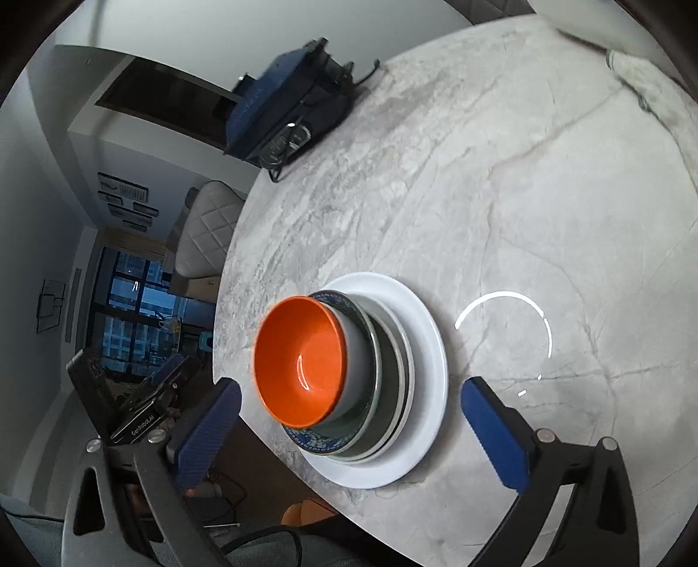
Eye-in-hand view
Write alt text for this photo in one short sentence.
A wrist-camera view of an open gripper with blue pads over a marble-patterned table holding a stack of plates and bowls.
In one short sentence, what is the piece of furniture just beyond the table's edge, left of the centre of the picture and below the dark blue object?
It is a grey chair with a quilted, diamond-stitched back.
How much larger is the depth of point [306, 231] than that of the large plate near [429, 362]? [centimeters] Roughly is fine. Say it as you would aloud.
twenty-three centimetres
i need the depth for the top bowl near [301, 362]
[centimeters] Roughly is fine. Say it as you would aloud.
twenty-six centimetres
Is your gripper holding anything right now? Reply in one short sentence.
No, my gripper's jaws are open and not holding anything.
